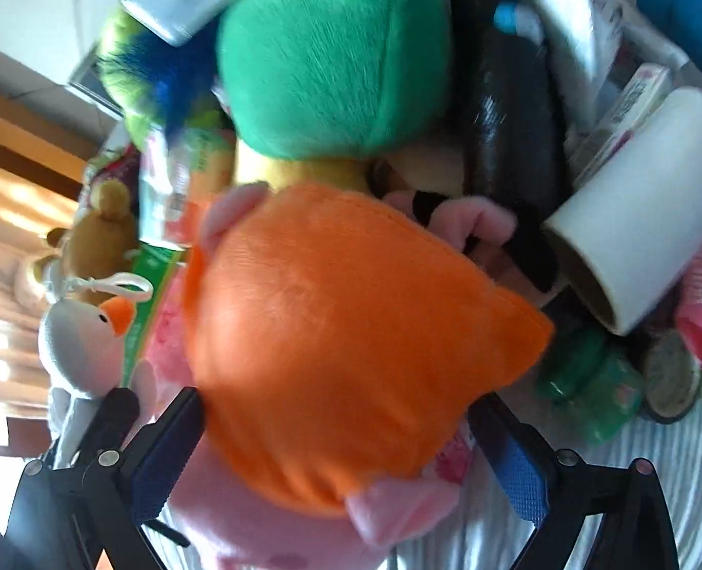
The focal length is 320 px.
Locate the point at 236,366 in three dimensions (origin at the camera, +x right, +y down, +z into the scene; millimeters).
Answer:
(-35, 25, 91)

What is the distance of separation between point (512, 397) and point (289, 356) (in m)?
0.110

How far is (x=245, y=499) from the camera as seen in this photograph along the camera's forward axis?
0.093 meters

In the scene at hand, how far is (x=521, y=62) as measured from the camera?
74 mm

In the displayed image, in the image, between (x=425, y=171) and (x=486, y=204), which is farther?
(x=425, y=171)

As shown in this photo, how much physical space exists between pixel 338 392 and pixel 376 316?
2.3 cm

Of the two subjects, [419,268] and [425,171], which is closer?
[419,268]

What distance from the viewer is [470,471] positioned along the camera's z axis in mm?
128

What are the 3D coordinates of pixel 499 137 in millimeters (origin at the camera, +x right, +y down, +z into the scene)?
(50, -50, 89)

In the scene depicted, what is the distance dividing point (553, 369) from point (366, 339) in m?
0.083

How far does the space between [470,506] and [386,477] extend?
0.283 ft

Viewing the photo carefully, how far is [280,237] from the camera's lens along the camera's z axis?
91mm

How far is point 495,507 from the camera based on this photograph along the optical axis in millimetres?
118

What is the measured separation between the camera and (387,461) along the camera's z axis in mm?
81

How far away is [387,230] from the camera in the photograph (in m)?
0.085

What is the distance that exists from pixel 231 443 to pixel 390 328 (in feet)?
0.220

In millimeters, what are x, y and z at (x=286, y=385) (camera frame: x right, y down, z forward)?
(-18, 28, 85)

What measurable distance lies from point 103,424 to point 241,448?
0.077 meters

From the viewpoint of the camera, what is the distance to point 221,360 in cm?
9.5

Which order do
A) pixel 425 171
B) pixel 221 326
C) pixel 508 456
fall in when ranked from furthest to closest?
pixel 425 171 → pixel 221 326 → pixel 508 456

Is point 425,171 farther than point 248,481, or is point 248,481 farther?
point 425,171

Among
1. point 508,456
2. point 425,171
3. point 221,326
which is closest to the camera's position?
point 508,456

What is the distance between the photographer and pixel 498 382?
0.088 meters
